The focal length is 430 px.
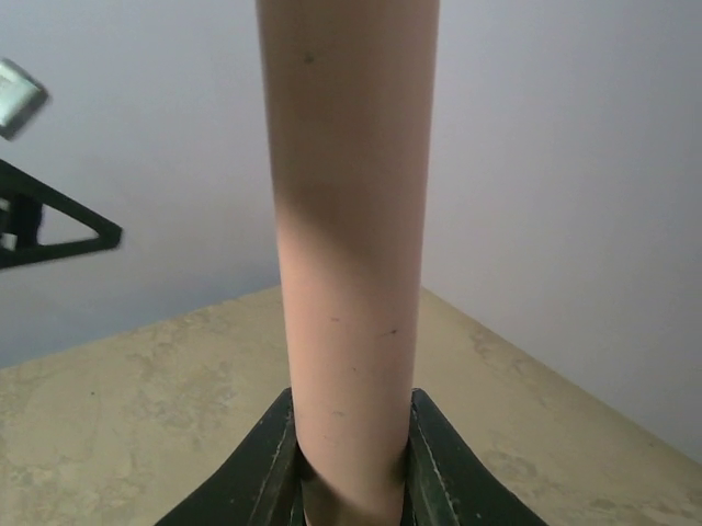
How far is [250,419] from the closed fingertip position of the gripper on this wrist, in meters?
0.44

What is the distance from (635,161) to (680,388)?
238 millimetres

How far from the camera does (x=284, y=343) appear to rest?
24.37 inches

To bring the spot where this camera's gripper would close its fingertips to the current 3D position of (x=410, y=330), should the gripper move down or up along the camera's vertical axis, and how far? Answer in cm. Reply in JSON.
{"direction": "up", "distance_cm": 2.2}

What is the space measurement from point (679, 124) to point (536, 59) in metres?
0.17

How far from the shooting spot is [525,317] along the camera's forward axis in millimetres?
584

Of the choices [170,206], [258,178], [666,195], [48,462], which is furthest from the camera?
[258,178]

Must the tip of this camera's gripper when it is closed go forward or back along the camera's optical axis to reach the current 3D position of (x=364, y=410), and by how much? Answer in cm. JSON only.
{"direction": "back", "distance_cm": 2.7}

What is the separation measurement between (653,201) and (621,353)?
0.18m

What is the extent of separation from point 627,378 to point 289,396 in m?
0.53

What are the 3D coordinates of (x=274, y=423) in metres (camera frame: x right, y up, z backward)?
(-0.013, -0.028, -0.072)

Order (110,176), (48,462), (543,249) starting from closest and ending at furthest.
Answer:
(48,462)
(543,249)
(110,176)

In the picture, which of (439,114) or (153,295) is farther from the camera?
(153,295)

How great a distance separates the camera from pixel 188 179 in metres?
0.66

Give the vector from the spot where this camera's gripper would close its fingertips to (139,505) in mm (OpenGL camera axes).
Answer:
(-201, -199, -307)

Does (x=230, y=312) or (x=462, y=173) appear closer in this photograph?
(x=462, y=173)

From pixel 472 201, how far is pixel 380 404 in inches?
22.79

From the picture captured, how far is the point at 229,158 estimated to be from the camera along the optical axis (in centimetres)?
68.3

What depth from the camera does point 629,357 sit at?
476 mm

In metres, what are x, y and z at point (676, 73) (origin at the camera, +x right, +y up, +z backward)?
(0.286, 0.165, -0.374)

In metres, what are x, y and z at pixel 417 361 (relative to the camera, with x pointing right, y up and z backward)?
(0.090, -0.136, -0.584)

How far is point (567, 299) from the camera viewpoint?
1.717 feet

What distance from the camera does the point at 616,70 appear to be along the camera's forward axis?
1.352 feet

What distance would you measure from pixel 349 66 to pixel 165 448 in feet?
1.67

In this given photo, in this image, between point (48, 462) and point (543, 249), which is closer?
point (48, 462)

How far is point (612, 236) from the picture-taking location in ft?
1.50

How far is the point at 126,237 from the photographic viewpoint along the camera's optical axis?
64.2 centimetres
